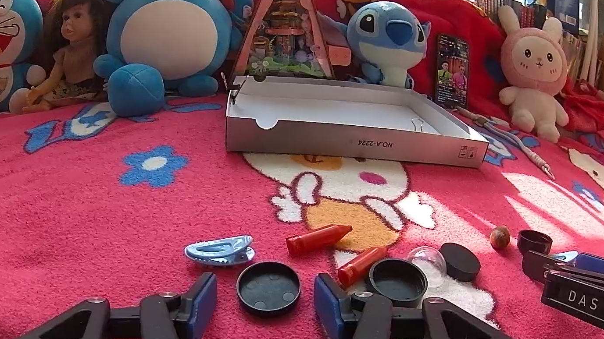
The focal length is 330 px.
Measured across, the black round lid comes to three centimetres.
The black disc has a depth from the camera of nineteen centimetres.
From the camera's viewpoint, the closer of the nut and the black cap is the black cap.
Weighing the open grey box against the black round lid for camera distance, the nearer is the black round lid.
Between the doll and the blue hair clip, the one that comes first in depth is the blue hair clip.
